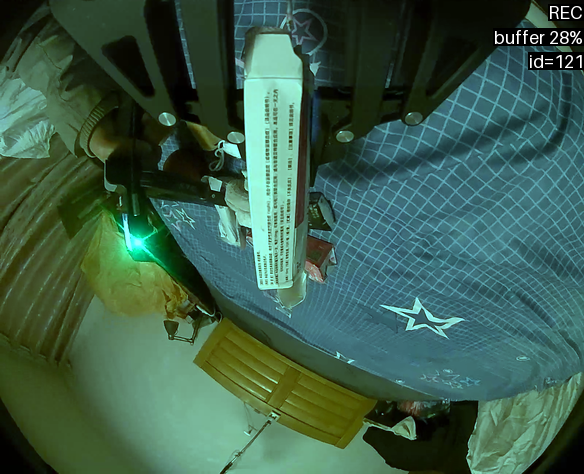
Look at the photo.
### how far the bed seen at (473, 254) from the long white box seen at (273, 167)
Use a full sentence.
As the crow flies, the bed seen at (473, 254) to the long white box seen at (273, 167) is 21.0 centimeters.

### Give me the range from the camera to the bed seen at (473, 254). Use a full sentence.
The bed seen at (473, 254) has a depth from the camera of 16.5 centimeters.

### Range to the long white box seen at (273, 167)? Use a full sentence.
The z-distance from the camera to the long white box seen at (273, 167) is 8.3 centimeters.

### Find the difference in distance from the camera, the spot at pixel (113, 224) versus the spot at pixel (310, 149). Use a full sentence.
The depth of the spot at pixel (113, 224) exceeds that of the spot at pixel (310, 149) by 114.2 centimeters.

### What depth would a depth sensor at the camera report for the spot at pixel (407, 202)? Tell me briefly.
The depth of the spot at pixel (407, 202) is 17.6 centimeters.

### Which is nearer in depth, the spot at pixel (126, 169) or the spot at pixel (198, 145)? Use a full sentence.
Comparing the spot at pixel (126, 169) with the spot at pixel (198, 145), the nearer to the camera is the spot at pixel (126, 169).

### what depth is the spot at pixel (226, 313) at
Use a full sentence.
From where the picture was taken, the spot at pixel (226, 313) is about 157.2 centimeters away.

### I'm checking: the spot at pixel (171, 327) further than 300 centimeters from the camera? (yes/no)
No

